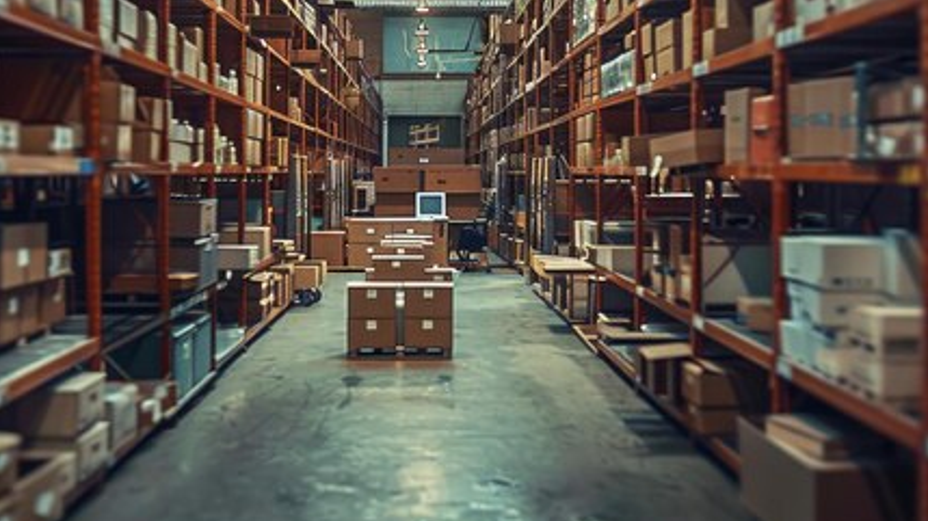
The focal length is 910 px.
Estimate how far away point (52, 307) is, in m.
4.285
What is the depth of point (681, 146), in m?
4.758
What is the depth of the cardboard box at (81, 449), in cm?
402.9
